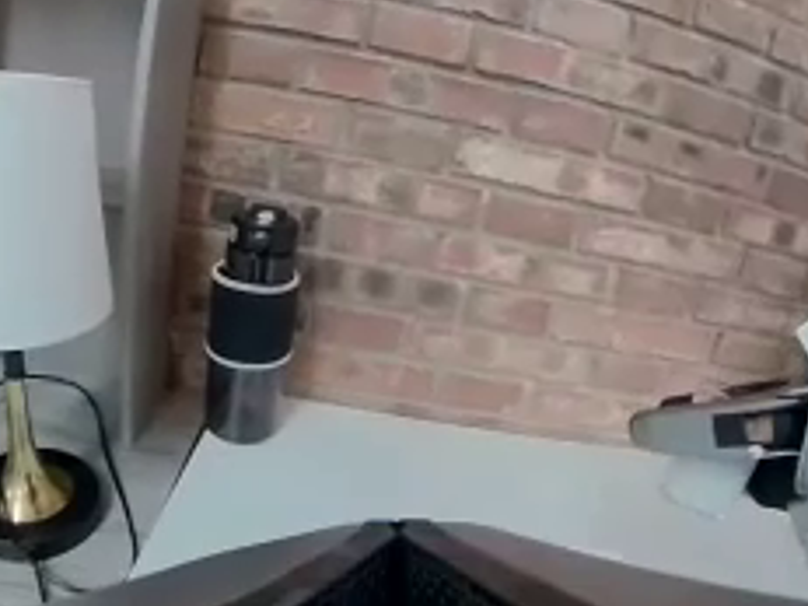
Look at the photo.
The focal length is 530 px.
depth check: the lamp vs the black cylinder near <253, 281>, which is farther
the black cylinder
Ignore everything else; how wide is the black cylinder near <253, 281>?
~0.088 m
